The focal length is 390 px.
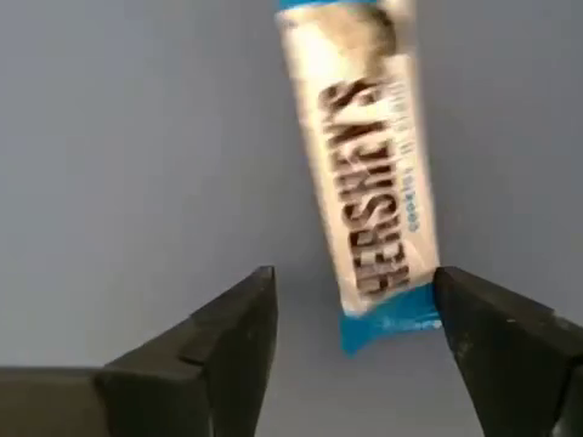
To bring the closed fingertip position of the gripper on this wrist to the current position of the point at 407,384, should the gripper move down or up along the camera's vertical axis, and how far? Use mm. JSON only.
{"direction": "down", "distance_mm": 28}

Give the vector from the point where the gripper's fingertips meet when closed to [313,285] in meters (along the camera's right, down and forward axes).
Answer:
(-0.012, -0.001, 0.005)

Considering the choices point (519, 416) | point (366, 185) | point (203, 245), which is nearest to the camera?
point (519, 416)

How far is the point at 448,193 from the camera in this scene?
106 mm

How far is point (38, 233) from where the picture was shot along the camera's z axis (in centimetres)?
12.4

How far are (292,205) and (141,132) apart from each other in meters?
0.049

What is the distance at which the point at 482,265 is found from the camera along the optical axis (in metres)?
0.106

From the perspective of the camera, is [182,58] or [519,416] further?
[182,58]

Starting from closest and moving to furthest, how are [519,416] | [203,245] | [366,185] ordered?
[519,416], [366,185], [203,245]

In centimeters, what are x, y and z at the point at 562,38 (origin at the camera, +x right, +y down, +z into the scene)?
(7.2, -4.8, 9.9)

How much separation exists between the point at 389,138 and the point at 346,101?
0.044 ft

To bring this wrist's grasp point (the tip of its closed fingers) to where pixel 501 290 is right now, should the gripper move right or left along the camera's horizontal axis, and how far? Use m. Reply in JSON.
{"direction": "right", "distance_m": 0.027}

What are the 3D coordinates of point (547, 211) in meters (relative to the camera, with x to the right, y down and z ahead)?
(0.070, -0.002, 0.102)

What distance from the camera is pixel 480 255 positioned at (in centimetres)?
10.6

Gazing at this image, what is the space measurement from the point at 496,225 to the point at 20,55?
14.5 cm

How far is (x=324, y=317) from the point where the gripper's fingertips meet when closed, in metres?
0.013

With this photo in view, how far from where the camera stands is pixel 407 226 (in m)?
0.098

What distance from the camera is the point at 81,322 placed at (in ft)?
0.404

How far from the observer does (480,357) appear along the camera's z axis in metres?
0.080

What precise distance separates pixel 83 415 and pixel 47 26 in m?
0.121

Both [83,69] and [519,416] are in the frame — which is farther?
[83,69]

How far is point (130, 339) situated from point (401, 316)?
0.081 m

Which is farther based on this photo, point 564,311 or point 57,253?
point 57,253

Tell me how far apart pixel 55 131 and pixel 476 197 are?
0.405 feet

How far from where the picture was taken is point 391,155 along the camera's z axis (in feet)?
0.306

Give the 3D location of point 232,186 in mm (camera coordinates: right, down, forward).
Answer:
(-17, -9, 115)

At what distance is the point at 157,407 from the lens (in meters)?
0.046
